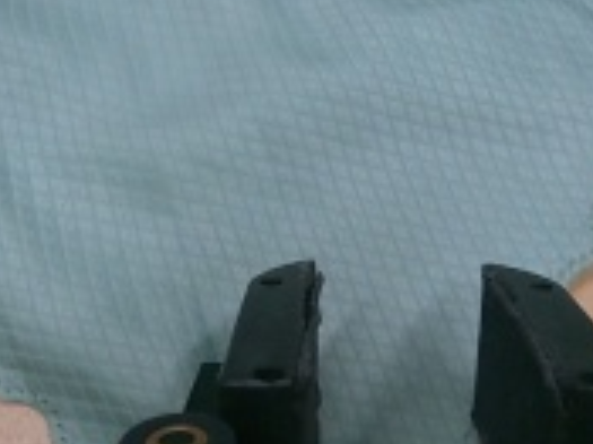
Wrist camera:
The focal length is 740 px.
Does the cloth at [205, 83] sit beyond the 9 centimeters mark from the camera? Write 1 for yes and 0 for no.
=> 1
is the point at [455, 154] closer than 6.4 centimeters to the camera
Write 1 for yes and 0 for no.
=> 0
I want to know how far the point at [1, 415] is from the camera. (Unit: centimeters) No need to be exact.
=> 11 centimeters
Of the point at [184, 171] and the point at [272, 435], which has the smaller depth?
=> the point at [272, 435]
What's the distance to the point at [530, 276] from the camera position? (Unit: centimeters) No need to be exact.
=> 9 centimeters
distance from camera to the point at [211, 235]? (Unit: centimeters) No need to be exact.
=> 12 centimeters
